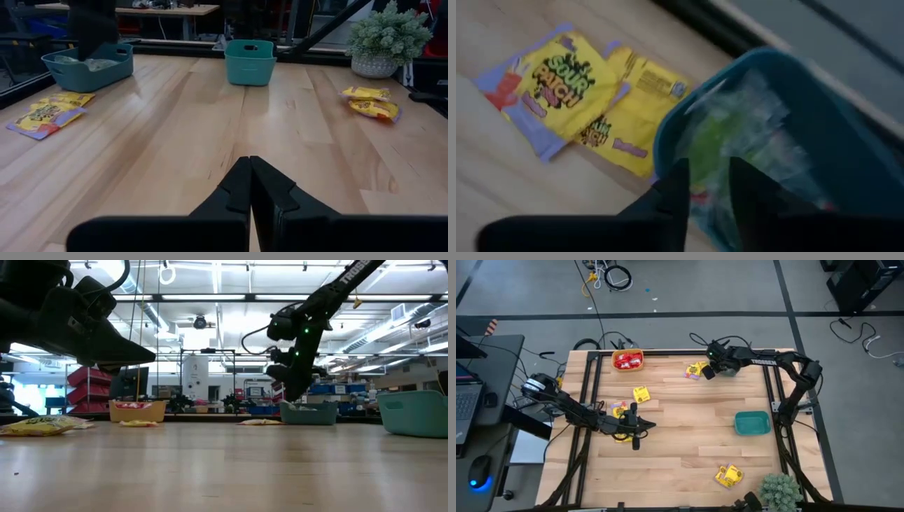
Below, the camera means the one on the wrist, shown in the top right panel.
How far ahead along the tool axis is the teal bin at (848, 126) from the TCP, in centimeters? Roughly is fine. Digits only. 3
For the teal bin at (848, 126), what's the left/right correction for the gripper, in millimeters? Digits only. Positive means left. -85
